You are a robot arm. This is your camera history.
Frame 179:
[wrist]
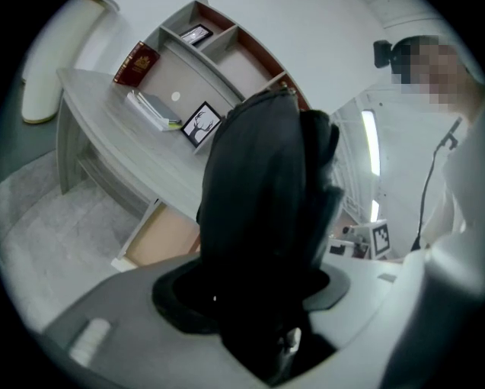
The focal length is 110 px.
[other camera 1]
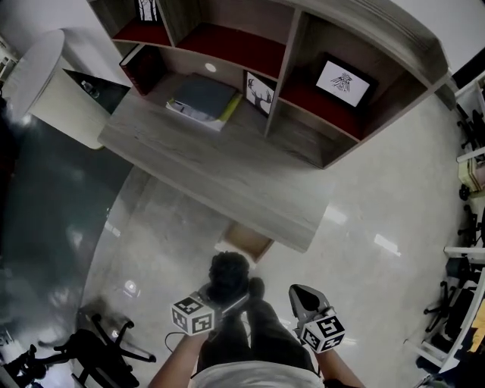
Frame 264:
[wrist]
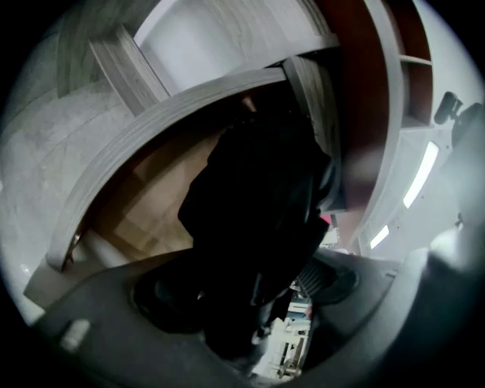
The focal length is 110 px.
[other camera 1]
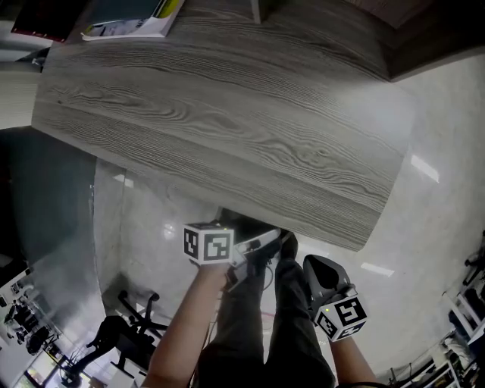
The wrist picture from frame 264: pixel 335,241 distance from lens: 1.744m
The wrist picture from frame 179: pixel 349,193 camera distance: 3.638m
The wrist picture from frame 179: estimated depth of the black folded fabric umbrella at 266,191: 0.068m
